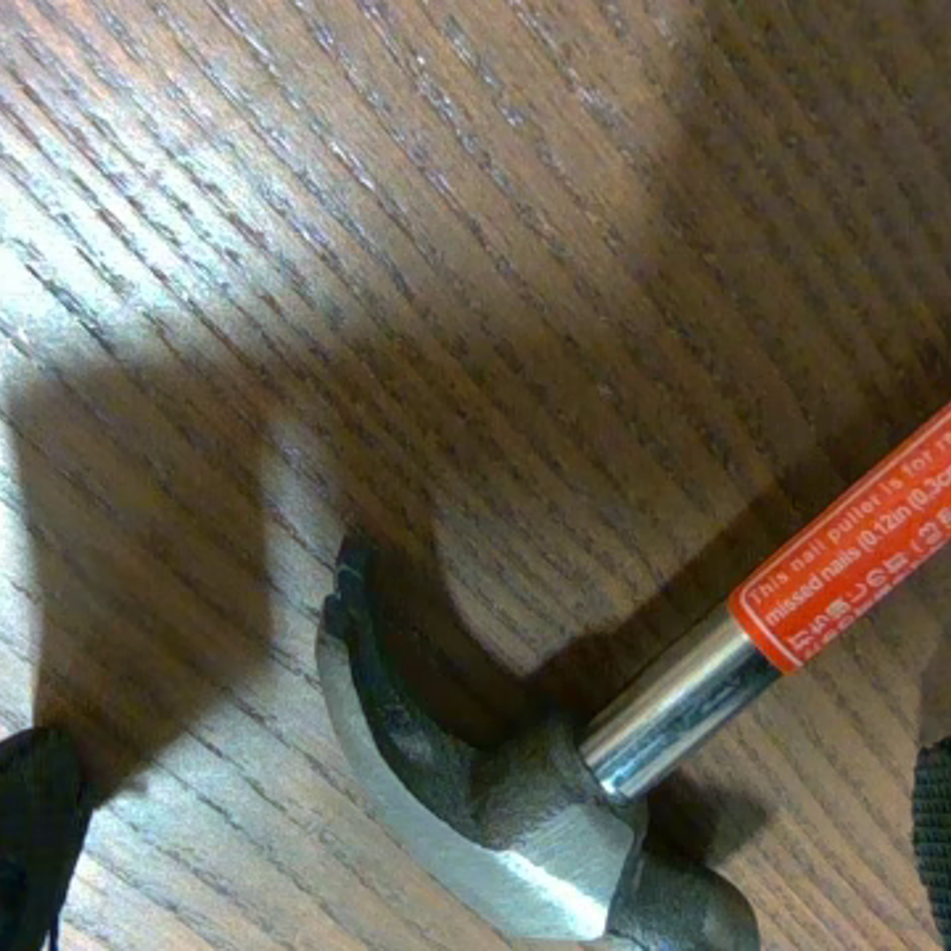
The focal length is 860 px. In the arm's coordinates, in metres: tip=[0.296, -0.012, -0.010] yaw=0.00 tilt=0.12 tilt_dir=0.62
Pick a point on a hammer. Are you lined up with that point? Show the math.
Hammer: at (519, 817)
Going straight down, the gripper lands at: (490, 780)
Offset right in the image ≈ 0.002 m
Offset up in the image ≈ 0.003 m
Image right, in the arm's axes = (cos(yaw), sin(yaw)) = (cos(0.00), sin(0.00)) = (1.000, 0.000)
Image up, in the arm's axes = (-sin(yaw), cos(yaw)) = (0.000, 1.000)
Move = offset right * image right + offset up * image up = 0.002 * (1.000, 0.000) + 0.003 * (0.000, 1.000) = (0.002, 0.003) m
New position = tip + move = (0.296, -0.012) + (0.002, 0.003) = (0.298, -0.009) m
Distance to move = sqrt(0.002^2 + 0.003^2) = 0.004 m
Lined up (within 0.02 m)? 0.004 < 0.02, so yes
